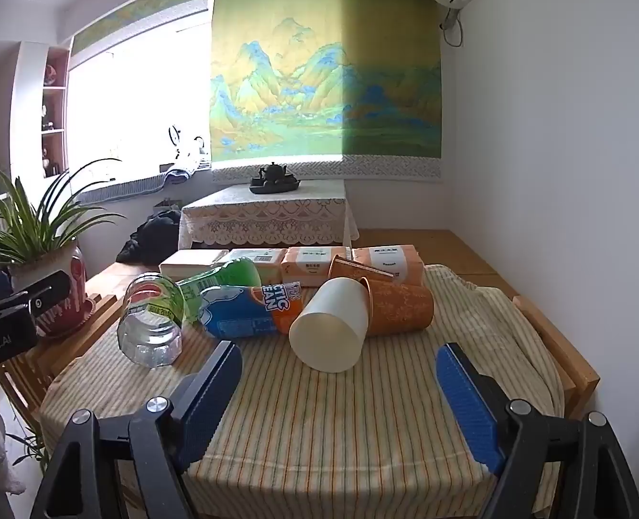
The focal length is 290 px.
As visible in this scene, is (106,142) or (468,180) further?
(106,142)

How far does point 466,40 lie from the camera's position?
1.184 metres

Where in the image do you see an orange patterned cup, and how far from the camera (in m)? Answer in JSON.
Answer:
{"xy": [401, 308], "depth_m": 0.326}

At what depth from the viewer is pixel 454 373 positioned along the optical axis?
0.288ft

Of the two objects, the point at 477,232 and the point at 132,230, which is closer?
the point at 477,232

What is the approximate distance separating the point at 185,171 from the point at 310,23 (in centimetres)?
124.5

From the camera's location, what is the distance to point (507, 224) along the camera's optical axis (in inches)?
43.36

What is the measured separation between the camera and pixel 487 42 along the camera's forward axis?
984mm

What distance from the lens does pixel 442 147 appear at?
164.8 cm

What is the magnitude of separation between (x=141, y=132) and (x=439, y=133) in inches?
104.50

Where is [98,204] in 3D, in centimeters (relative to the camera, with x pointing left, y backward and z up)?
(183.4, -189.5, 46.0)

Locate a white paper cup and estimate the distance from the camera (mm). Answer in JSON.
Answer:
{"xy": [332, 329], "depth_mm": 275}

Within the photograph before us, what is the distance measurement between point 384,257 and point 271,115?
1533mm

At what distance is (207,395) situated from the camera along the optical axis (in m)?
0.077

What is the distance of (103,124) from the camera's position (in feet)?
7.468

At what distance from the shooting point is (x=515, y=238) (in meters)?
1.039

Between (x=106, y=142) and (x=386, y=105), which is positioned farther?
(x=106, y=142)

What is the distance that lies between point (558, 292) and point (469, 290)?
627mm

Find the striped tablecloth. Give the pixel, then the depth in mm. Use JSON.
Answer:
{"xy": [337, 422], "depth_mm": 233}

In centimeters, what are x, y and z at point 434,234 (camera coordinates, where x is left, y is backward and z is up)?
(-72.1, -174.8, 16.0)
